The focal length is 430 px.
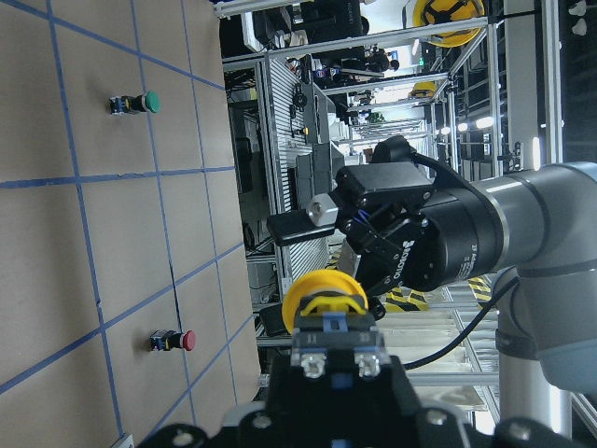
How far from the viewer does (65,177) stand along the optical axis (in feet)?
2.12

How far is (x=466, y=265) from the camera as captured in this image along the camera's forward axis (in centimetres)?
30.9

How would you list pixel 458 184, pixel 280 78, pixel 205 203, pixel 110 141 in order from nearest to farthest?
pixel 458 184, pixel 110 141, pixel 205 203, pixel 280 78

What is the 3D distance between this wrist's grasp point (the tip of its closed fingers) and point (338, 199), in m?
0.12

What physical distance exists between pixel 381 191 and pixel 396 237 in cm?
4.5

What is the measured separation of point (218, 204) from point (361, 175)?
99.4cm

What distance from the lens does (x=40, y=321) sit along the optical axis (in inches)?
22.90

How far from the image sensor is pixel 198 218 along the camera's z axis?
1077 mm

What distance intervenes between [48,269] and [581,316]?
2.076 ft

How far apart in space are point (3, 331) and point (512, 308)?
1.944 feet

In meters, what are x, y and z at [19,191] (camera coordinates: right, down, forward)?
(-0.368, -0.044, 0.563)

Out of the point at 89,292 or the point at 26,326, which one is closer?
the point at 26,326

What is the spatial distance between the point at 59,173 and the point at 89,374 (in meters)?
0.31

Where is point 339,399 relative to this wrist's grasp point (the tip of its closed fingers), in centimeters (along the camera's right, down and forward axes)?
(-0.1, -0.5, -3.0)

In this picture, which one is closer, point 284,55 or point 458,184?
point 458,184

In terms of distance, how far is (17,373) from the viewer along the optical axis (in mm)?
540

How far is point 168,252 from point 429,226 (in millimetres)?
730

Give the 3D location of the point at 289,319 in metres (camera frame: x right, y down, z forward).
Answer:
(-0.005, 0.041, 0.191)

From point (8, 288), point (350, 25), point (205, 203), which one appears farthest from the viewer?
point (350, 25)

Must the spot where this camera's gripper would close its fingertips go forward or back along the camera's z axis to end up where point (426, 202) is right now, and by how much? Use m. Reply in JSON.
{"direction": "forward", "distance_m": 0.121}

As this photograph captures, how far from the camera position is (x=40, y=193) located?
597 millimetres

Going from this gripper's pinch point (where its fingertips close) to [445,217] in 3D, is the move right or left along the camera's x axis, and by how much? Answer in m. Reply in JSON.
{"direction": "right", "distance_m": 0.087}

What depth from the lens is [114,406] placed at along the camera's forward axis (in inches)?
28.23

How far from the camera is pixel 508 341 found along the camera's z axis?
48.4cm

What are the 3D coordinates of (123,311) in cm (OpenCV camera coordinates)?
(-31.2, 15.0, 76.1)

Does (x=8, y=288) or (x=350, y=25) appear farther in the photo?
(x=350, y=25)

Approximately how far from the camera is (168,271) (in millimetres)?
917
